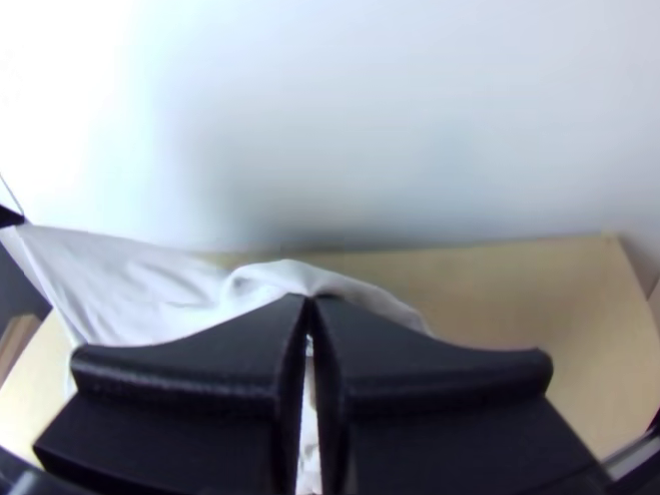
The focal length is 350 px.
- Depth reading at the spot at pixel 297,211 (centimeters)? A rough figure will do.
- approx. 57 centimetres
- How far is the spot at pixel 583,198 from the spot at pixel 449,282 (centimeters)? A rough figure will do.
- approx. 27 centimetres
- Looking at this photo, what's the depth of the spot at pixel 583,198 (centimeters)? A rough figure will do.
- approx. 45 centimetres
